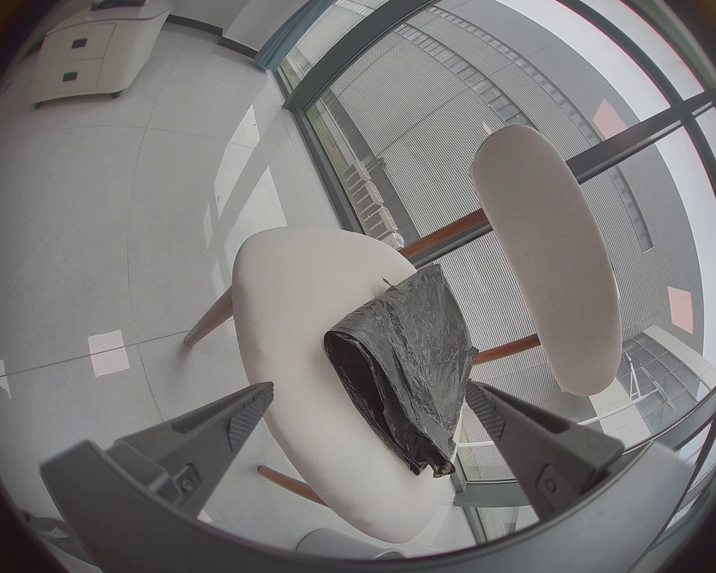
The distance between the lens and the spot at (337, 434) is 0.123 metres.
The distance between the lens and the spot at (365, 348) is 0.132 metres.
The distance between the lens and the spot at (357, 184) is 0.948 metres.
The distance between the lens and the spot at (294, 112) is 1.113 metres.
